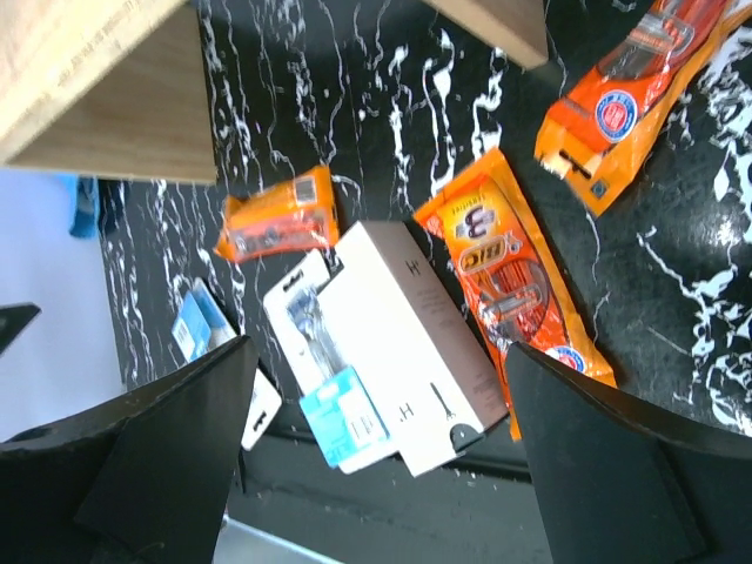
If you kept only the pixel columns with index above width / 2, would the orange pouch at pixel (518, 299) still be visible?
Answer:
yes
If the camera swivels sideways, in which direction, right or left, is the orange pouch lost before it is ever centred?
Answer:
left
